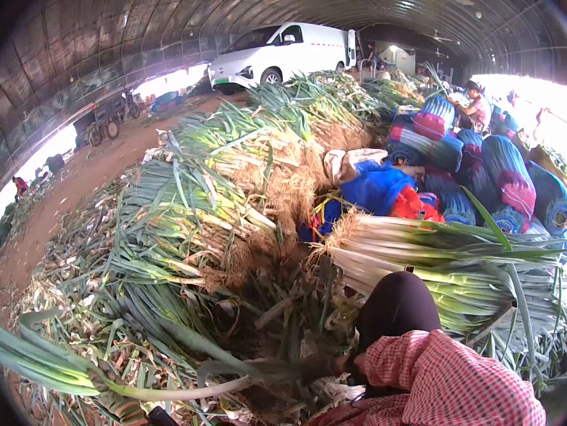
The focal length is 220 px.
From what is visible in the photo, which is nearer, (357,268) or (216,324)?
(357,268)

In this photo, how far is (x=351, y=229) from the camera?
2.470ft

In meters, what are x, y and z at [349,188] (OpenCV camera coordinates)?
(0.357, -0.135, 1.139)

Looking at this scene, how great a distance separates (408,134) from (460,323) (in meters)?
1.318

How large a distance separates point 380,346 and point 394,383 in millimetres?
91

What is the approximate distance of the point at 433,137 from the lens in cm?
117.9

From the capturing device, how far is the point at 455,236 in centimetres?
52.3

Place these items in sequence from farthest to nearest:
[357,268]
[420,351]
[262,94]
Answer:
[262,94] → [357,268] → [420,351]

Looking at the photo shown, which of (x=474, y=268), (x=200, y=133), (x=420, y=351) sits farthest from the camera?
(x=200, y=133)

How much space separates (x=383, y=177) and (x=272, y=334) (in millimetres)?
904

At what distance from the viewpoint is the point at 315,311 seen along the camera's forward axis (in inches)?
30.72

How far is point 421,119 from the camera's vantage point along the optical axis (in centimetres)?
115.1

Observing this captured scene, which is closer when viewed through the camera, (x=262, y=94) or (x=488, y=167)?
(x=488, y=167)

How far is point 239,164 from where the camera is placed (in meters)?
0.988

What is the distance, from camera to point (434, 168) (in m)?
1.290

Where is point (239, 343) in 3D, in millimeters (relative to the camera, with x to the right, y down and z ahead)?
(-171, 492, 709)

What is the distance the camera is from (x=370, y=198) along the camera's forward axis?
103.0 cm

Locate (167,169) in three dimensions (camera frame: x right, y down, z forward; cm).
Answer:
(-60.1, -22.8, 99.9)

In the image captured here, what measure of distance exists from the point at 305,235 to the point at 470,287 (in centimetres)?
87.4

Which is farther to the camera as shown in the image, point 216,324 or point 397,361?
point 216,324

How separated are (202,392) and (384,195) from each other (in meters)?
1.042

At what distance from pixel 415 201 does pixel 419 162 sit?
0.696m

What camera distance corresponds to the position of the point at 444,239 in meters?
0.550
